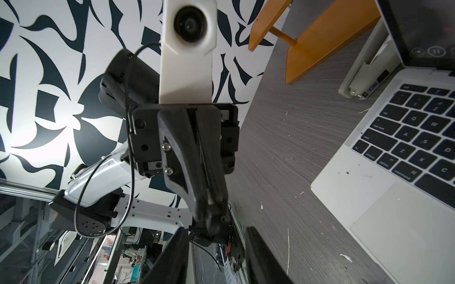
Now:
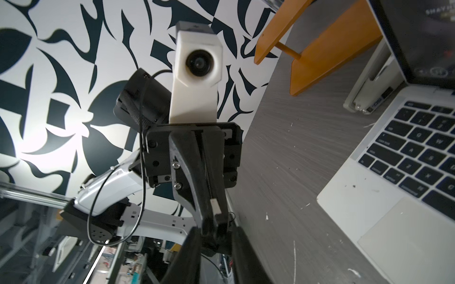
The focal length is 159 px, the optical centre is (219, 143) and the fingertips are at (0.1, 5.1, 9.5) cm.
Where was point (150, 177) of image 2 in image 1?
[139, 163]
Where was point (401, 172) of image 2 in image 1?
[395, 157]
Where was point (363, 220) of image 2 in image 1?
[356, 206]
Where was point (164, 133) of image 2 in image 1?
[152, 112]
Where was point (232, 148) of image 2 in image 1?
[230, 131]
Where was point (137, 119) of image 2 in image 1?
[123, 103]
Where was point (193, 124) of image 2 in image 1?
[185, 104]
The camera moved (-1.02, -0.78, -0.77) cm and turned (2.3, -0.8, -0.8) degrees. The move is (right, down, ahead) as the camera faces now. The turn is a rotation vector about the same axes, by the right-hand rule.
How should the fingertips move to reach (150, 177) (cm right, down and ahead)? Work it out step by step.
Match in image 1: (139, 163)
Lens distortion: small
With the camera's turn undone = (139, 163) rotated by (-2.3, 0.8, 0.8) degrees = (141, 168)
Disparity in x = 141 − 150 = -9 px, too small to triangulate
Estimated depth ≈ 16.1 cm
Right of the camera ≈ -6.9 cm
Down from the camera ≈ 3.2 cm
Offset = (right, down, depth) − fingertips = (-6.9, 3.2, 16.1) − (0.1, 5.1, 9.5) = (-7.0, -1.9, 6.6) cm
Between the fingers? no
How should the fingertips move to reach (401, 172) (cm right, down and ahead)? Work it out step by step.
Match in image 1: (395, 157)
Lens distortion: small
With the camera's turn undone = (395, 157) rotated by (-2.3, 0.8, 0.8) degrees = (401, 166)
Disparity in y = 166 − 172 = -6 px, too small to triangulate
Estimated depth ≈ 20.9 cm
Right of the camera ≈ 24.1 cm
Down from the camera ≈ 3.6 cm
Offset = (right, down, depth) − fingertips = (24.1, 3.6, 20.9) − (0.1, 5.1, 9.5) = (24.0, -1.5, 11.4) cm
Between the fingers? no
